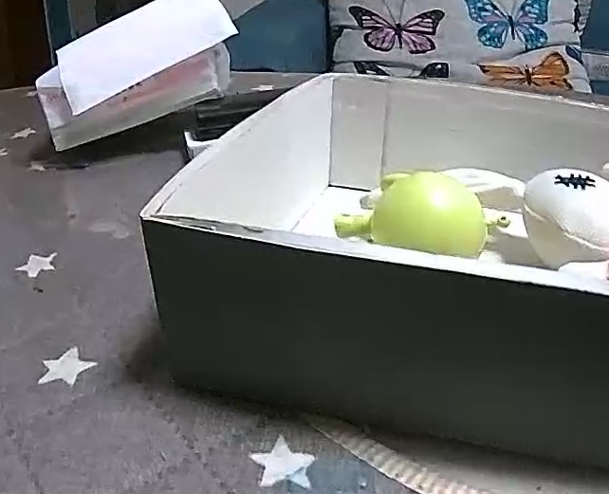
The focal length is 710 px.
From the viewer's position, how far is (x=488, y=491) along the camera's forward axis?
209 mm

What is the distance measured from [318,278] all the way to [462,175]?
0.149 metres

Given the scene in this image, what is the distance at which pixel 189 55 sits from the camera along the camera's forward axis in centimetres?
44.9

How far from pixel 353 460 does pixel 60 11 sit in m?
3.297

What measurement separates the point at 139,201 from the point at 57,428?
19.4 centimetres

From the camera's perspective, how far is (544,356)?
0.646 feet

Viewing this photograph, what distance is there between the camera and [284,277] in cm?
21.6

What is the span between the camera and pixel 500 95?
0.354 m

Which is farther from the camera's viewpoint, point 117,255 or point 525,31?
point 525,31

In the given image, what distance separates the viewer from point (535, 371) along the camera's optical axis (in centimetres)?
20.1

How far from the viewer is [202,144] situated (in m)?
0.459

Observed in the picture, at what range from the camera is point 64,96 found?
45.8cm

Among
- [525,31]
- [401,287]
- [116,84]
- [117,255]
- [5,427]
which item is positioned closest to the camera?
[401,287]

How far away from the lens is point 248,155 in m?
0.306

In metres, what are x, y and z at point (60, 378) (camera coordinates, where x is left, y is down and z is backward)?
(0.100, 0.050, -0.272)

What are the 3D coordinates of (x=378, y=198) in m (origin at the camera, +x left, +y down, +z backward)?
(-0.032, -0.021, -0.302)

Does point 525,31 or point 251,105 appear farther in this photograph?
point 525,31

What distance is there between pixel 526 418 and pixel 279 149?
0.182 m

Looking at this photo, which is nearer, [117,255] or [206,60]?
[117,255]

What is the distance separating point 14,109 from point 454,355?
56.8 centimetres

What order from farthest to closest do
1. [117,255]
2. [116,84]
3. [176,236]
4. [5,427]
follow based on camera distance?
[116,84] > [117,255] > [5,427] > [176,236]

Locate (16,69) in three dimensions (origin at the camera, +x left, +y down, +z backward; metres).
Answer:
(1.051, -0.684, -2.393)

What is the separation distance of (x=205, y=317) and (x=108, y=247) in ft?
0.495
